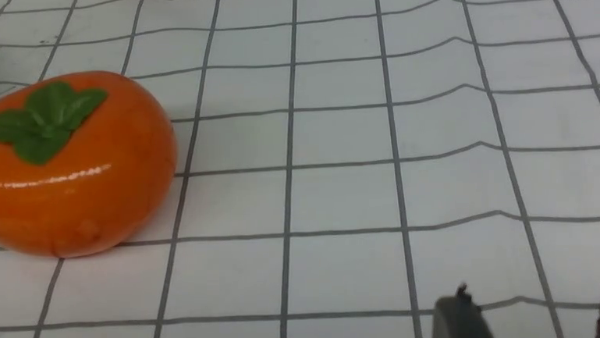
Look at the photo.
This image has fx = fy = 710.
Q: What is the direct line distance between the point at (x=282, y=119) and the point at (x=58, y=193) in cm? Roughly is fine.
A: 12
Q: Tell me if the point at (x=282, y=119) is nearer to the camera than 43 cm.
A: yep
Q: In this image, which is closer: the point at (x=368, y=39) or the point at (x=77, y=323)?
A: point at (x=77, y=323)
Q: Looking at this photo, is the point at (x=197, y=154) or the point at (x=58, y=193) farther from where the picture was taken?
A: point at (x=197, y=154)
